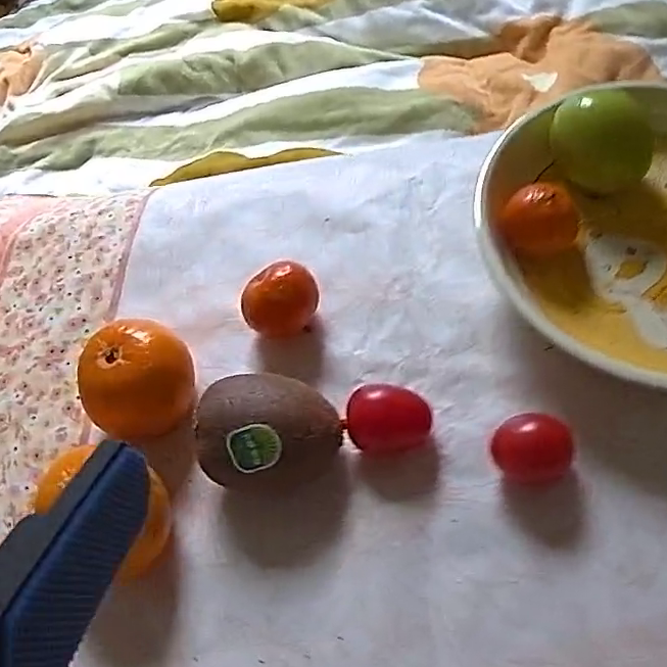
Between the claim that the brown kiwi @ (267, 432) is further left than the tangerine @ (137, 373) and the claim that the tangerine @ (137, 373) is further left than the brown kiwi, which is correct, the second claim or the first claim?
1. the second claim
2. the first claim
1
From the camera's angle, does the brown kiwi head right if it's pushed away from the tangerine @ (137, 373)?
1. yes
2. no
1
